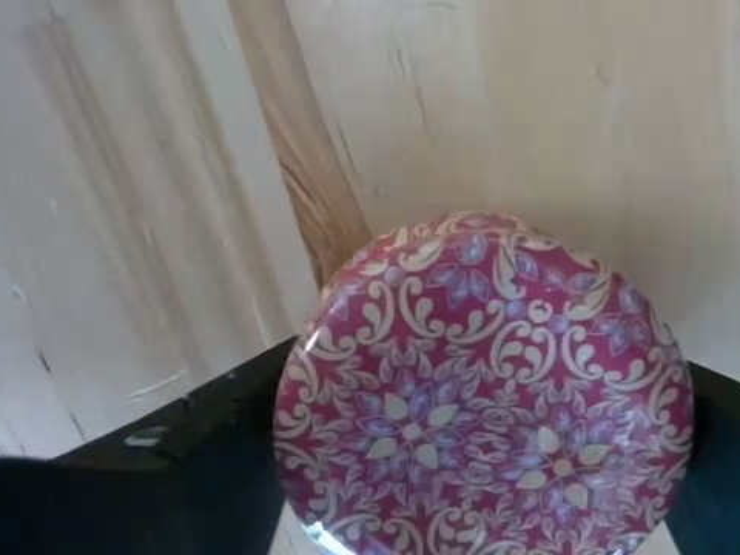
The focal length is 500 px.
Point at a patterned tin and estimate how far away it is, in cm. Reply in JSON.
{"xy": [484, 392], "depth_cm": 7.3}
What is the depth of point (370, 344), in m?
0.072
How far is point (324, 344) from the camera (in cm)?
7.3
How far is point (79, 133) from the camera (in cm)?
9.6
